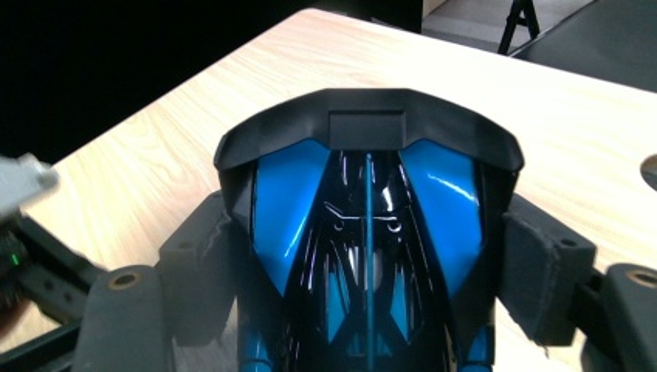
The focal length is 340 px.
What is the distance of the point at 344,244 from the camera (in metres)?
0.07

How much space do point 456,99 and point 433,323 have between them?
1.061ft

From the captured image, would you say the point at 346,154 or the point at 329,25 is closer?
the point at 346,154

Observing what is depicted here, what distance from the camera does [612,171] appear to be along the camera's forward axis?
0.26m

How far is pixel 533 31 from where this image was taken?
2.612ft

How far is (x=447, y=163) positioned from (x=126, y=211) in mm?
386

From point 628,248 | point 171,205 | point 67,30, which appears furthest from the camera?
point 67,30

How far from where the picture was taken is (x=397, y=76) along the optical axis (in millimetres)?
402

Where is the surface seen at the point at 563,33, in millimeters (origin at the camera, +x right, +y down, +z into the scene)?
(542, -351, 769)

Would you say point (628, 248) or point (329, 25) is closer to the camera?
point (628, 248)

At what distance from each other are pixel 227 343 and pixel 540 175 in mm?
275

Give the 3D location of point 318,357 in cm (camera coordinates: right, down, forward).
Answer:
(-0.2, 3.6, 7.0)

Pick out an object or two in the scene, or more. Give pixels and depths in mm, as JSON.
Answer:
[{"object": "blue toy car", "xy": [364, 233], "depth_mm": 72}]

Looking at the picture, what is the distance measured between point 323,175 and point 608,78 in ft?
2.73

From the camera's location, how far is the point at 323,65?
0.46 m

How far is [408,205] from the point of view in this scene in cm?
7.3

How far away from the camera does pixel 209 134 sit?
423 millimetres

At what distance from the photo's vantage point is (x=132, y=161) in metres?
0.43
